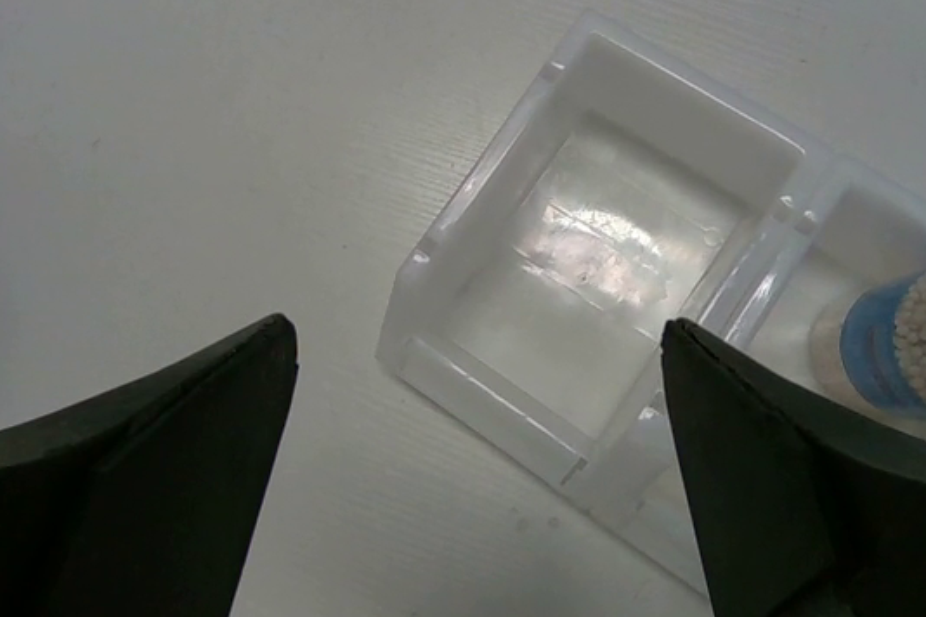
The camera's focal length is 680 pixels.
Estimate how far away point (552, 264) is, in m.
0.348
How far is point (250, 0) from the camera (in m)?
0.393
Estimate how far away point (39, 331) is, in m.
0.371
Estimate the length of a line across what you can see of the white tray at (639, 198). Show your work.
Actual size ≈ 18.3 cm
Edges: (540, 477), (790, 125)
Apparent size = √((790 − 540)² + (477 − 125)²) = 432 px
